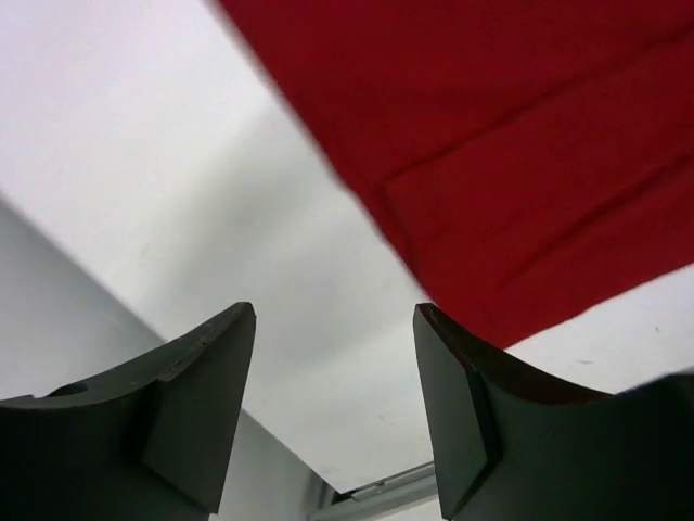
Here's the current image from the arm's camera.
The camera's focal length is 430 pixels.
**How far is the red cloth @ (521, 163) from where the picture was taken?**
Roughly 213 mm.

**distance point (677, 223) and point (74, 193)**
Roughly 348 mm.

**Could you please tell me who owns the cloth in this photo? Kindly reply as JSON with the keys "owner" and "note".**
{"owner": null, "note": "I'm sorry, but the photo doesn't show who owns the cloth."}

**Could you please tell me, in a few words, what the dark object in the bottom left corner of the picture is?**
A dark gripper finger.

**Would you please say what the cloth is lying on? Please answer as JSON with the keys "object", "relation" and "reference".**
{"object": "cloth", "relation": "on", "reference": "white surface"}

